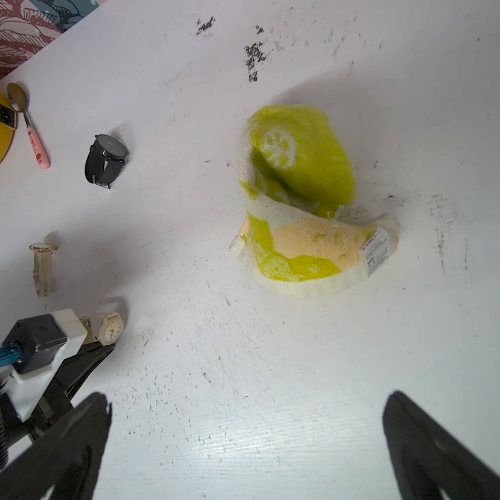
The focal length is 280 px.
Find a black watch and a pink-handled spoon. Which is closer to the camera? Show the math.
Black watch: at (108, 153), depth ≈ 36.3 cm
Pink-handled spoon: at (16, 94), depth ≈ 47.9 cm
Comparison: 36.3 < 47.9
Closer to the camera: black watch
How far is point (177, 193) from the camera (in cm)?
35.9
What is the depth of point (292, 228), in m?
0.20
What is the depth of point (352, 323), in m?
0.27
